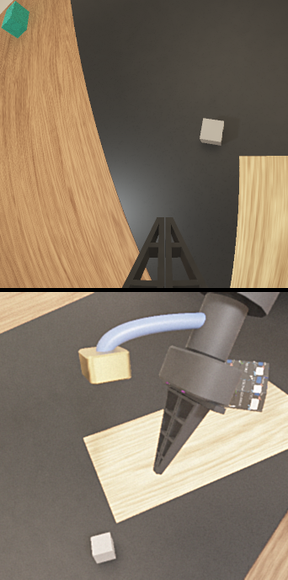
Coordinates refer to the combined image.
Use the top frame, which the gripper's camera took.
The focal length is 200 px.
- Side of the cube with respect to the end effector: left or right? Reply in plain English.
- That's right.
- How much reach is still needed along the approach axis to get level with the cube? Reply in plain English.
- 15.8 centimeters ahead.
